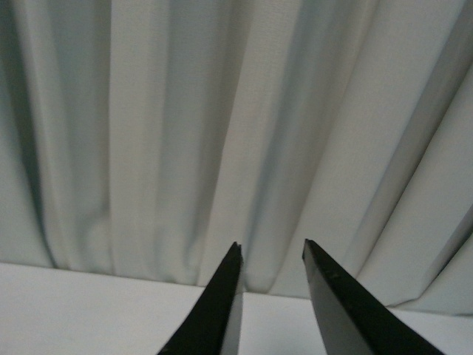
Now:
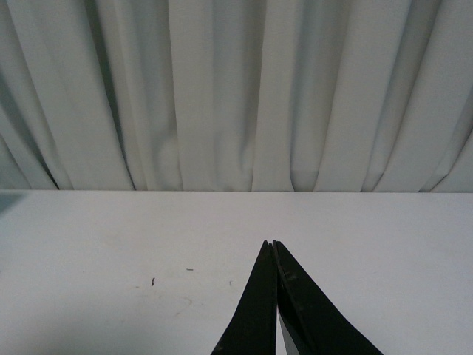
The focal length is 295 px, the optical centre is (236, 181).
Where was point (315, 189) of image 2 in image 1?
[270, 293]
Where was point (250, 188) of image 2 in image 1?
[195, 283]
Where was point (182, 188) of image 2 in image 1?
[114, 272]
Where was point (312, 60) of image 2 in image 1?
[285, 166]
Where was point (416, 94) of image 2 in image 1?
[397, 222]
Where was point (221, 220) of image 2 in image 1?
[150, 333]
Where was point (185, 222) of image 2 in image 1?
[103, 332]
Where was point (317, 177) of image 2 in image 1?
[274, 283]
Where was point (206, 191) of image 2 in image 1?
[142, 279]
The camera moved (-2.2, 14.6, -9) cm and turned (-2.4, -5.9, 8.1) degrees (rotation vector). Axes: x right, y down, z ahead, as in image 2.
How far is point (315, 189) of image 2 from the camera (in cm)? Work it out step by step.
Same point in image 1: (270, 293)
Lens distortion: small
With the camera's turn undone = (270, 293) rotated by (2.4, 5.9, -8.1) degrees = (315, 273)
Parallax in y = 273 - 189 = 84 px
Pixels from centre = 273 - 181 = 92 px
Depth = (focal length * move down - pixels from centre * move ahead) / parallax = (295 * 14.6 - 92 * (-9)) / 84 = (4307 - (-828)) / 84 = 5135 / 84 = 61.1 cm
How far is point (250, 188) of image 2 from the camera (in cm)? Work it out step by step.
Same point in image 1: (195, 283)
Lens distortion: small
With the camera's turn undone = (195, 283) rotated by (2.4, 5.9, -8.1) degrees = (239, 271)
Parallax in y = 271 - 188 = 83 px
Pixels from centre = 271 - 181 = 90 px
Depth = (focal length * move down - pixels from centre * move ahead) / parallax = (295 * 14.6 - 90 * (-9)) / 83 = (4307 - (-810)) / 83 = 5117 / 83 = 61.7 cm
